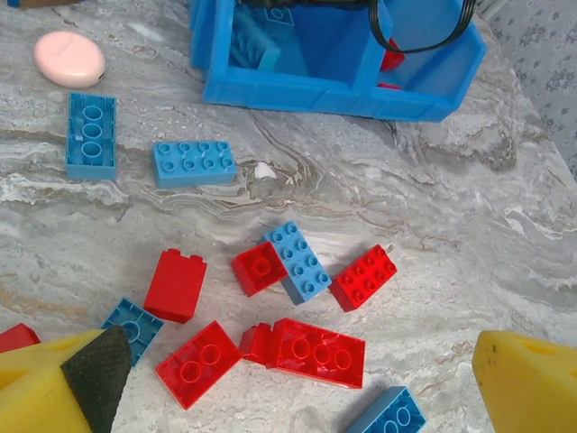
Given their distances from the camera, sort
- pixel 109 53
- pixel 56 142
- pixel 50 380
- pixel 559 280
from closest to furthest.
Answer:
1. pixel 50 380
2. pixel 56 142
3. pixel 109 53
4. pixel 559 280

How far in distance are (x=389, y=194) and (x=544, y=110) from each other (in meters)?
0.541

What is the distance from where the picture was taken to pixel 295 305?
29.7 centimetres

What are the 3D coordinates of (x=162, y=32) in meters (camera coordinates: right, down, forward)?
(-0.130, -0.185, 0.351)

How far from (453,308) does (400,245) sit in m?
0.085

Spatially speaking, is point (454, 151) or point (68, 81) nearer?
point (68, 81)

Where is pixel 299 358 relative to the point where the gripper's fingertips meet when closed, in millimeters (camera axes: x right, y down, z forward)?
(3, 56, 133)

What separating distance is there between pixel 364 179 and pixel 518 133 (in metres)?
0.371

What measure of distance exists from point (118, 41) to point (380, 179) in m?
0.298

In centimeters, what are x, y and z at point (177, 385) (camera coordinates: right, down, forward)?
(-7.2, 10.5, 21.9)

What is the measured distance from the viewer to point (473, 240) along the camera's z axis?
42.8cm

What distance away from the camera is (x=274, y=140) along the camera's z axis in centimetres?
35.7

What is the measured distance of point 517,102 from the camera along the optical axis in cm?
62.9

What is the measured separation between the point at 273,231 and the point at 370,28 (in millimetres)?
203

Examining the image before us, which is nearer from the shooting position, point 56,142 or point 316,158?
point 56,142

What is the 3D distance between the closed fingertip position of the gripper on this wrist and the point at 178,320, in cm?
17.9

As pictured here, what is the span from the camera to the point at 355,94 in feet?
1.154

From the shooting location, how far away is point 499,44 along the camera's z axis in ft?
2.537

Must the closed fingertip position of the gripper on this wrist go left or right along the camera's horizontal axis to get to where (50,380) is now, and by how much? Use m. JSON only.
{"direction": "left", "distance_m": 0.048}

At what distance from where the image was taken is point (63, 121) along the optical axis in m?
0.275

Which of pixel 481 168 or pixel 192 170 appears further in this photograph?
pixel 481 168

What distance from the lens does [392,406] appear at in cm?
27.9

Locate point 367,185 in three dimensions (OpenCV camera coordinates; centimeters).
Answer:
(8.1, -3.5, 38.8)

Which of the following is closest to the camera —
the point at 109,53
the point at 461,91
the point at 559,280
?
the point at 109,53

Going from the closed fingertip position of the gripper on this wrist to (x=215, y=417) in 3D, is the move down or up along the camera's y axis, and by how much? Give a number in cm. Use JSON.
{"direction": "down", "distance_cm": 10.2}

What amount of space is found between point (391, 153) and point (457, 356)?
233 millimetres

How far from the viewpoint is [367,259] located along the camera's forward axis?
0.319m
